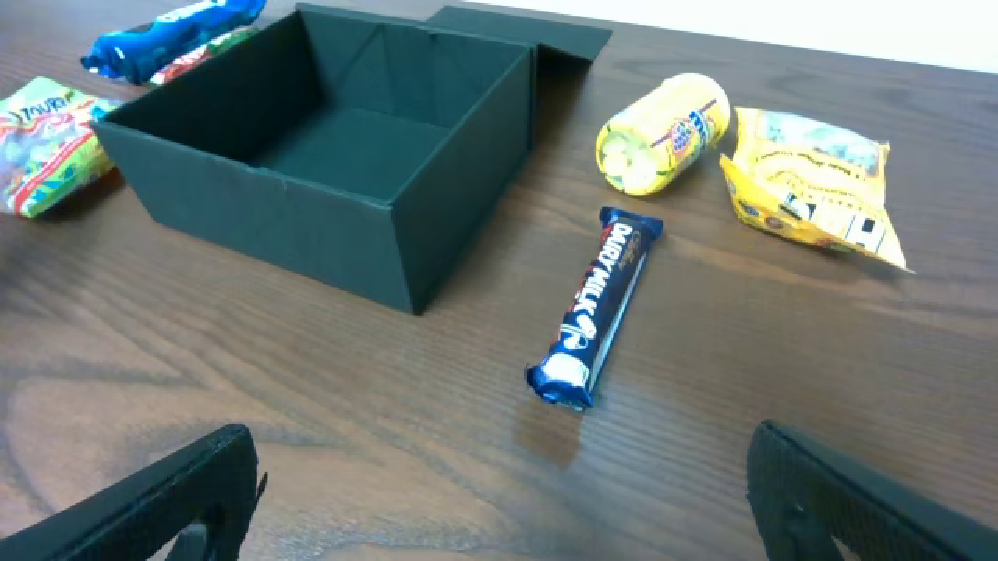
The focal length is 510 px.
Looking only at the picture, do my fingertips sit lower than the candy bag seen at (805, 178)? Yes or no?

Yes.

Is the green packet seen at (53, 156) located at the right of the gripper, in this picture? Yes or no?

No.

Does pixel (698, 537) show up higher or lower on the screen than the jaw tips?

Lower.

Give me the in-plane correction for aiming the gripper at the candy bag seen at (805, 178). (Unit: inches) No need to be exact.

7 inches to the right / 0 inches up.

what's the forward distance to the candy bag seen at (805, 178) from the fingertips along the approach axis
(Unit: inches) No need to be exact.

About 9 inches.

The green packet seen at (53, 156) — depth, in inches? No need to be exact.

About 14 inches.

